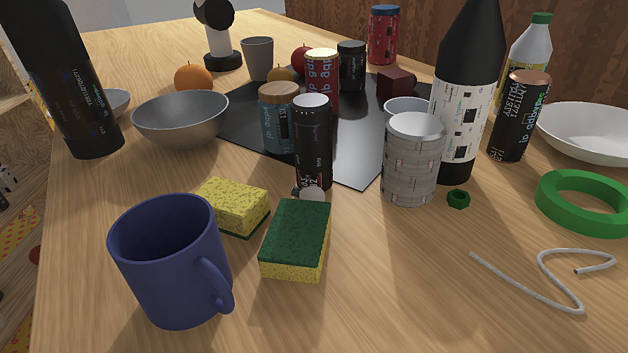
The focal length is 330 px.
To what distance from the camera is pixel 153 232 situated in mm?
347

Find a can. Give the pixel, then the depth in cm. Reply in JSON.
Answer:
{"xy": [411, 158], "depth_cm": 40.1}

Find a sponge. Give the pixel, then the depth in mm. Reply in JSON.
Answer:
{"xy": [236, 206], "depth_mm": 406}

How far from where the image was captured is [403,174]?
418 mm

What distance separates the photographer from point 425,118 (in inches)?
16.63

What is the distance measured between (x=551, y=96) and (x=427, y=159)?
2.084ft

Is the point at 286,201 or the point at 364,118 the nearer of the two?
the point at 286,201

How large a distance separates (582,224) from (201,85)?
0.70 meters

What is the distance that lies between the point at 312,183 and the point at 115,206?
11.19 inches

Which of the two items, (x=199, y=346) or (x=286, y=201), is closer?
(x=199, y=346)

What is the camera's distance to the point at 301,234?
14.68 inches

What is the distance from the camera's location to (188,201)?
340mm

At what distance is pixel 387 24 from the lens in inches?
33.85

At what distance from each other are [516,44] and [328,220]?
1.575 ft

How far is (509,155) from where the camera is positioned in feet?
1.68

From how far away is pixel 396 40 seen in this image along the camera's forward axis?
89.8 cm

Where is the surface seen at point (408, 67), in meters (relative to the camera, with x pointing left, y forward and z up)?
(-0.256, 0.907, 0.296)

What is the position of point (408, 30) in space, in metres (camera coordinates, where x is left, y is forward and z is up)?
(-0.323, 1.137, 0.497)

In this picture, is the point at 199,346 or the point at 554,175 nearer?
the point at 199,346
